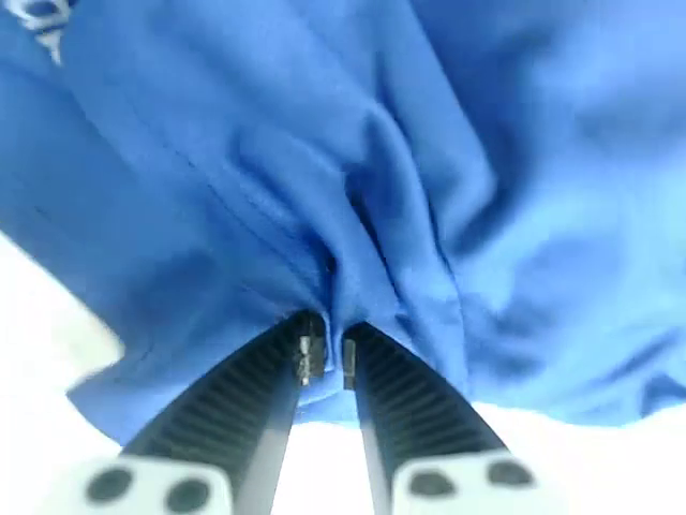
closer to camera (the surface at x=59, y=25 vs the surface at x=588, y=458) - The surface at x=59, y=25
camera-to-surface at x=60, y=174 distance - 5.8in
the surface at x=526, y=21 observed depth - 4.7in
depth reading for the surface at x=582, y=150 - 5.0in
the surface at x=44, y=62 z distance from camera - 5.3in
the surface at x=74, y=89 depth estimate - 5.3in
